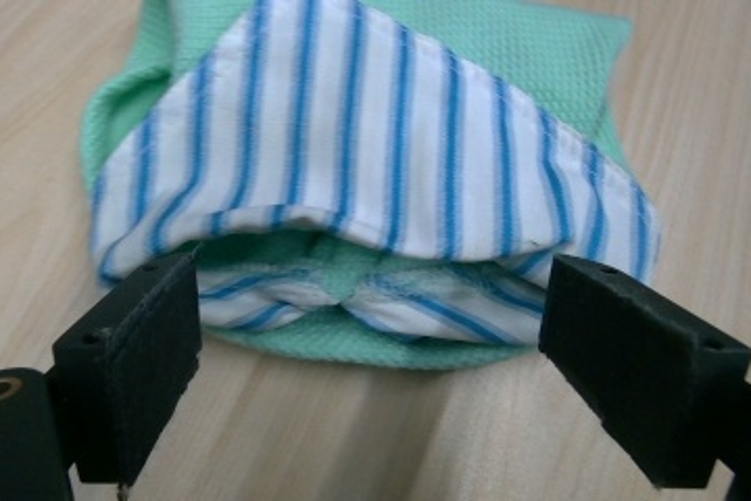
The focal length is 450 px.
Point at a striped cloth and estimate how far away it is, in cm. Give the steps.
Position in the image: (332, 130)
Edges: (111, 156), (636, 183)
Span in the image = √((636 - 111)² + (183 - 156)²) = 526 px
Real span ≈ 15.6 cm
Distance from the camera = focal length × real span / span in the image = 450 × 15.6 / 526 = 13.3 cm
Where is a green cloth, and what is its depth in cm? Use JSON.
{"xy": [547, 46], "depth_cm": 16.6}
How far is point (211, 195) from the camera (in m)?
0.130
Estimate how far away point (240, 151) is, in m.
0.134
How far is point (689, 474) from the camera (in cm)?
6.6
